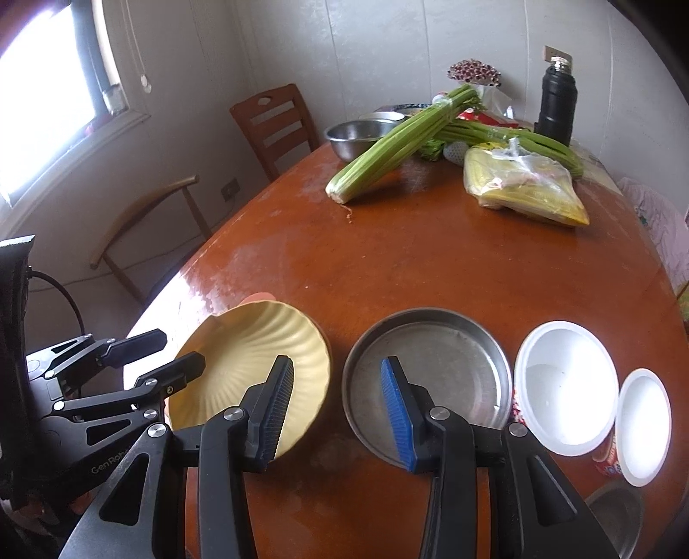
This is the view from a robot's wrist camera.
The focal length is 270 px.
Operator: Nearer to camera: the point at x=238, y=101, or the point at x=517, y=318?
A. the point at x=238, y=101
B. the point at x=517, y=318
Robot: B.
Operator: So how far away from us is the point at x=190, y=202 in this picture?
A. 814mm
B. 403mm
Robot: A.
Operator: Is the point at x=153, y=276 in excess of 400mm from the lens?
A. No
B. Yes
Robot: B.
Operator: Please compute the straight-line distance between the point at x=238, y=101 and the point at x=524, y=296.
A. 2899mm
B. 307mm
C. 1372mm
D. 649mm
Robot: C.
